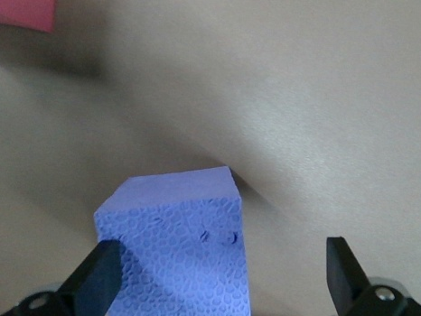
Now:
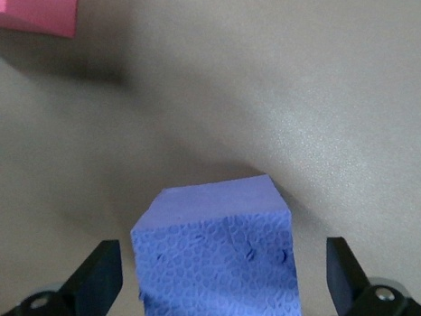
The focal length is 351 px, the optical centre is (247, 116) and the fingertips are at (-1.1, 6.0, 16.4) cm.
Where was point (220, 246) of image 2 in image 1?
[176, 228]
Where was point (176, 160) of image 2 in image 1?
[147, 151]
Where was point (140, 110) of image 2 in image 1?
[114, 103]
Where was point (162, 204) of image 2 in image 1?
[126, 190]
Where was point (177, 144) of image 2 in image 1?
[148, 137]
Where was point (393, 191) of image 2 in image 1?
[347, 185]
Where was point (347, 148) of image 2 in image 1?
[306, 145]
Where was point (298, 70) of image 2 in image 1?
[264, 72]
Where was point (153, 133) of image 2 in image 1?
[125, 125]
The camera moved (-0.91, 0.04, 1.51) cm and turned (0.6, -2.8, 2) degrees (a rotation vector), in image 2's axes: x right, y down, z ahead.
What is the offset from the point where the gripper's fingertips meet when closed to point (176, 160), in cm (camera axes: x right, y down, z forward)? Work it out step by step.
Match in image 1: (147, 151)
Lens distortion: small
Corrected for the turn = (147, 151) rotated by (-0.6, 2.8, -2) degrees = (167, 157)
Parallax in x = 167 − 176 = -9 px, too small to triangulate
Estimated depth ≈ 18.8 cm
Right of the camera = (x − centre x) × depth / focal length = (176 − 247) × 18.8 / 351 = -3.8 cm
Down from the camera = (y − centre y) × depth / focal length = (160 − 116) × 18.8 / 351 = 2.4 cm
Offset = (right, down, depth) − fingertips = (-3.8, 2.4, 18.8) − (-1.1, 6.0, 16.4) = (-2.7, -3.6, 2.4) cm
Is that point where the fingertips would close? no
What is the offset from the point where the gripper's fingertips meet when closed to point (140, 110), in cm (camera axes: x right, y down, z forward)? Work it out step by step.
Match in image 1: (114, 103)
Lens distortion: small
Corrected for the turn = (114, 103) rotated by (-0.6, 2.8, -2) degrees = (133, 111)
Parallax in x = 133 − 140 = -7 px, too small to triangulate
Estimated depth ≈ 18.6 cm
Right of the camera = (x − centre x) × depth / focal length = (140 − 247) × 18.6 / 351 = -5.7 cm
Down from the camera = (y − centre y) × depth / focal length = (110 − 116) × 18.6 / 351 = -0.3 cm
Offset = (right, down, depth) − fingertips = (-5.7, -0.3, 18.6) − (-1.1, 6.0, 16.4) = (-4.6, -6.3, 2.2) cm
Is that point where the fingertips would close? no
